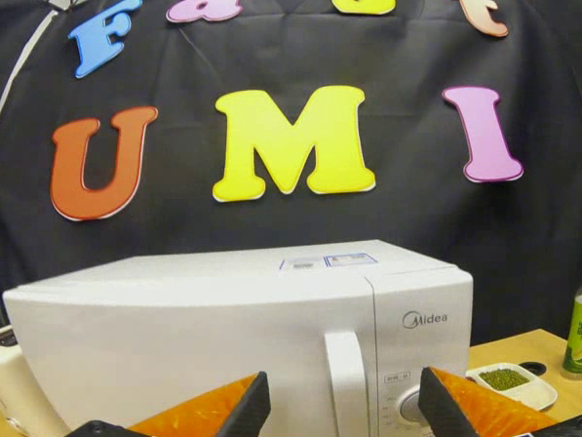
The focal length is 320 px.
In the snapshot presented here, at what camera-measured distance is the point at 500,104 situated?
59.4 cm

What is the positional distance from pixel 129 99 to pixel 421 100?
68.6cm

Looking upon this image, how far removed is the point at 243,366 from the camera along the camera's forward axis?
0.572 ft

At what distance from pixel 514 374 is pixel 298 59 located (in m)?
0.813

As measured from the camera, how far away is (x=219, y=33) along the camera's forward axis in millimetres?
652

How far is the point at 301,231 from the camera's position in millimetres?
607

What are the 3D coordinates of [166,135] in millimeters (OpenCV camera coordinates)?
(-280, -209, 630)

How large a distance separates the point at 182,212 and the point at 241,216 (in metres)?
0.124

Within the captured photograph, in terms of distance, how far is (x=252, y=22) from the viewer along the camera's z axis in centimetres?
65.3

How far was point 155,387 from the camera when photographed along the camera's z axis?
0.177m

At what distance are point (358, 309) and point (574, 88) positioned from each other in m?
1.020

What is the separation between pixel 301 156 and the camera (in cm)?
62.2

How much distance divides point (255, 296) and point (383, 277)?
8.2 centimetres

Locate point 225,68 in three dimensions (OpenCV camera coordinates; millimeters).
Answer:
(-167, -397, 648)

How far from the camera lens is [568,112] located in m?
0.561

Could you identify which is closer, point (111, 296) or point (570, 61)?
point (111, 296)

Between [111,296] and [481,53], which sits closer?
[111,296]

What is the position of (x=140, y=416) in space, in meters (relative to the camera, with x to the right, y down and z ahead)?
(-0.128, 0.167, 0.177)

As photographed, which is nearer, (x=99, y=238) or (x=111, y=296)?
(x=111, y=296)

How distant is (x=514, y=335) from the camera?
1.758 ft

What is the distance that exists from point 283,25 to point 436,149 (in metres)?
0.519
